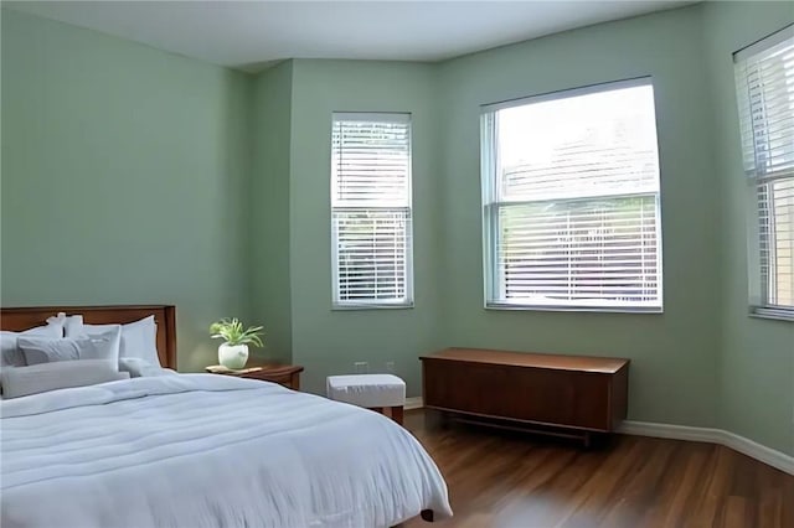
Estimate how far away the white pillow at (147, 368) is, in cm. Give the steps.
Edges: (119, 370), (173, 370)
Actual size ≈ 31.3 cm
Size in pixels = 173 − 119 = 54 px
Focal length ≈ 600 px
Distance from the camera = focal length × actual size / size in pixels = 600 × 31.3 / 54 = 347.8 cm
